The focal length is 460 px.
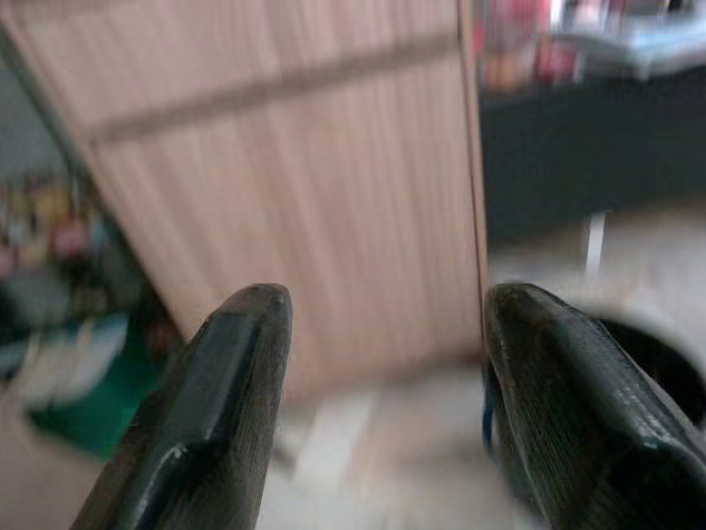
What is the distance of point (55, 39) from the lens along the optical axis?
0.553m

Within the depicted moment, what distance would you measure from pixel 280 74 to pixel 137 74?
0.183 meters

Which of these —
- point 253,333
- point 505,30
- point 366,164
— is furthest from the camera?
point 505,30

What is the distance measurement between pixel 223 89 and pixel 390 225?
0.340 m

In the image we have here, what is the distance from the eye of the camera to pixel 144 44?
0.570m

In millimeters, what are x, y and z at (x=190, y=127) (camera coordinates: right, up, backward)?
(-229, 193, -640)

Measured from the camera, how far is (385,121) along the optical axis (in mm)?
681

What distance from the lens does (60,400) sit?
855mm

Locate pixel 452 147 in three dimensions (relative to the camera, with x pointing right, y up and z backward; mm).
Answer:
(157, 187, -722)

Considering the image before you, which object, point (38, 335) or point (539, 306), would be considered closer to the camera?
point (539, 306)

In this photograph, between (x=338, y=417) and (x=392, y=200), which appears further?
(x=338, y=417)

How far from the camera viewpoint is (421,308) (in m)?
0.906

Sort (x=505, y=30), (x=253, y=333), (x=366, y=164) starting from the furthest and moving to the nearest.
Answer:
(x=505, y=30), (x=366, y=164), (x=253, y=333)

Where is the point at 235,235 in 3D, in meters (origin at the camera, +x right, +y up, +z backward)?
(-0.193, 0.048, -0.750)

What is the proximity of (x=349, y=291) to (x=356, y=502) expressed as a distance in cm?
40.2

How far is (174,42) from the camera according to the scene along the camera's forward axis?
57.5 cm

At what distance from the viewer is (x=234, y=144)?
0.663 m

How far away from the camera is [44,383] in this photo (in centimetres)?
89.4

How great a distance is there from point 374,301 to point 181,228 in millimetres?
371

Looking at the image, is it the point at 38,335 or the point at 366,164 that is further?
the point at 38,335

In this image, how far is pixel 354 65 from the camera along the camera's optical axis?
629mm

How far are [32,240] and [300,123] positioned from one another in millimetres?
776

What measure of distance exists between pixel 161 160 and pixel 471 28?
1.564 ft
